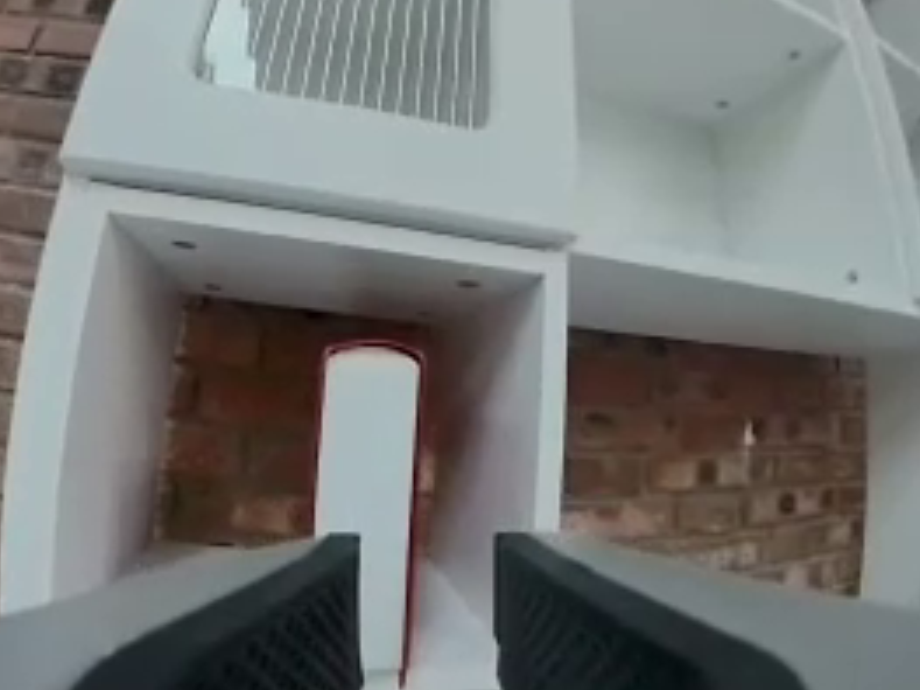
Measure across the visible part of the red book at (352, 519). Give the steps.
Real size ≈ 4.7 cm
Opposite edges: (316, 518), (414, 523)
Size in the image = √((414 − 316)² + (523 − 518)²) = 98 px
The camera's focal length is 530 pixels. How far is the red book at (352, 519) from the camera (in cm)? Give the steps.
Distance from the camera = focal length × real size / size in the image = 530 × 4.7 / 98 = 25.4 cm
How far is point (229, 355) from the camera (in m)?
0.542
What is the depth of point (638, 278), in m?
0.370
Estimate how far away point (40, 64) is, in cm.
55.5
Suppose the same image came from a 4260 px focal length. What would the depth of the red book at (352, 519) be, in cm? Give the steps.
Distance from the camera = focal length × real size / size in the image = 4260 × 4.7 / 98 = 204.3 cm
